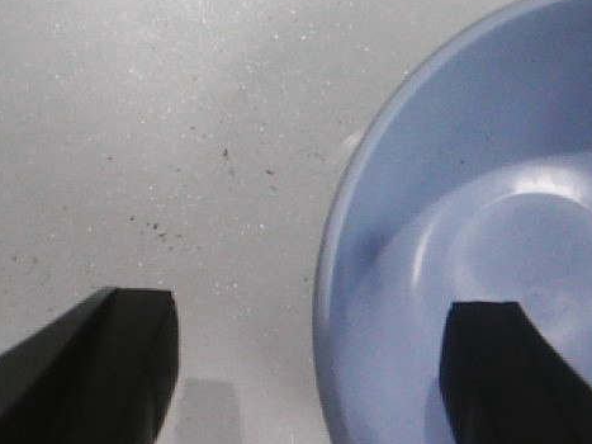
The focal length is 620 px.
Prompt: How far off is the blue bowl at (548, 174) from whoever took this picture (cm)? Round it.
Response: 17 centimetres

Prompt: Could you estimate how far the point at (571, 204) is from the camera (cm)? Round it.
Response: 17 centimetres

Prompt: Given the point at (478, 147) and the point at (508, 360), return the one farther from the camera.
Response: the point at (478, 147)

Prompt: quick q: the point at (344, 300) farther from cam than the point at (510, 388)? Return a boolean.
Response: true

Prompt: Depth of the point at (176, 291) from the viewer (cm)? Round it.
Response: 17 centimetres

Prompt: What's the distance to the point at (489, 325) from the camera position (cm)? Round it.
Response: 10 centimetres

